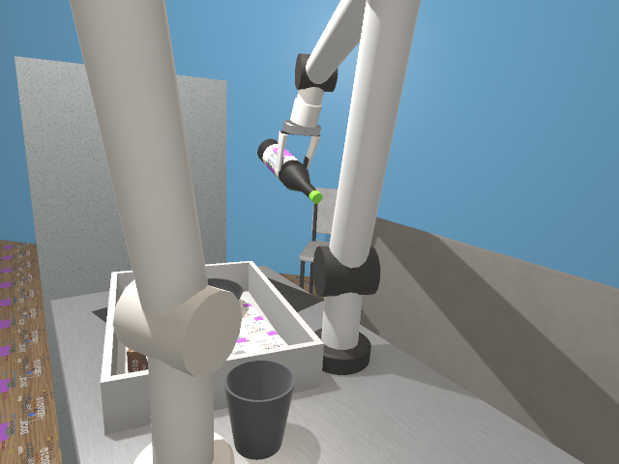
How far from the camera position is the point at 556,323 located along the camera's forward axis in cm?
84.8

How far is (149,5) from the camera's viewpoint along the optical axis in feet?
0.908

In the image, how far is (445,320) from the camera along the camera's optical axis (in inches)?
42.56

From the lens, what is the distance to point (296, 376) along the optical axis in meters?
0.609

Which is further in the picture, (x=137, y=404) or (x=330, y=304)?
(x=330, y=304)

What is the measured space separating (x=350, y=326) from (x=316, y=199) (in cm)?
43.9

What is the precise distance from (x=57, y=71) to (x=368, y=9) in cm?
90.8

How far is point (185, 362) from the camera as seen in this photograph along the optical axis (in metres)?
0.349

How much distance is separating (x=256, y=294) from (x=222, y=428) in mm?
387

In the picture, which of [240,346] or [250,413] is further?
[240,346]

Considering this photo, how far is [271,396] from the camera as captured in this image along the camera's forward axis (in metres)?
0.538

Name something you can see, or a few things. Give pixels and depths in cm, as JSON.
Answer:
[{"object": "bottle", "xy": [289, 170], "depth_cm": 108.8}, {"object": "cup", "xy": [258, 417], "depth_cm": 46.4}]

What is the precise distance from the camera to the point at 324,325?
687 millimetres

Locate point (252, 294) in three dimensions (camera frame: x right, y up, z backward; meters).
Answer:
(-0.129, -0.143, -0.935)

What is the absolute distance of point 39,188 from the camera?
42.15 inches

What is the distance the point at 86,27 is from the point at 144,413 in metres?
0.455

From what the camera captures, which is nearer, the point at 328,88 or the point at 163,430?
the point at 163,430

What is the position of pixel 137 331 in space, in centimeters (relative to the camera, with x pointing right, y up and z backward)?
(-15.4, -8.9, -36.8)
